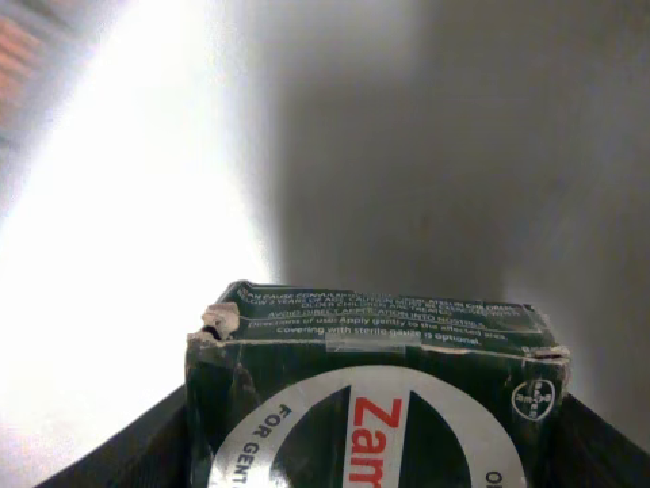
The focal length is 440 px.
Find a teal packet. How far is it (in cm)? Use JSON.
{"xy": [363, 391], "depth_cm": 7.0}
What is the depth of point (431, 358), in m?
0.069
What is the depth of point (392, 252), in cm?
13.4
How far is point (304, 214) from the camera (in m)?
0.133
